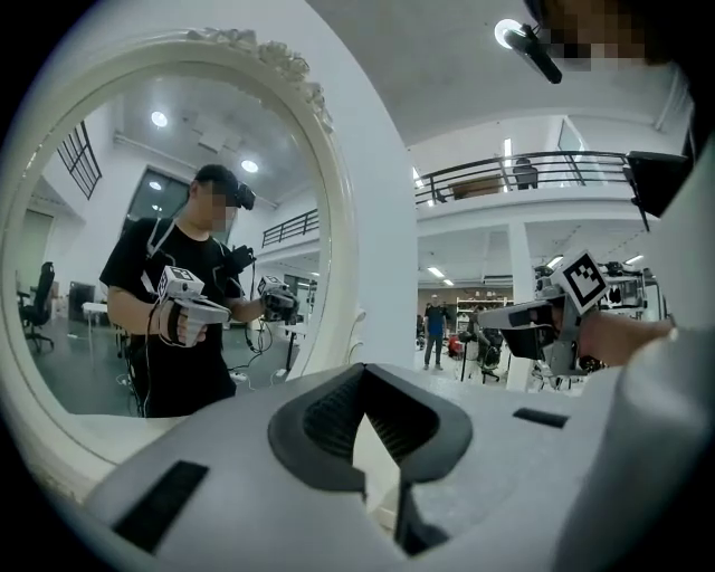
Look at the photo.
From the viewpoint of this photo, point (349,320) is 0.298m away.
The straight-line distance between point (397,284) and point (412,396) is 0.494m.
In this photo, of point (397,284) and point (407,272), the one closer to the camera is point (397,284).
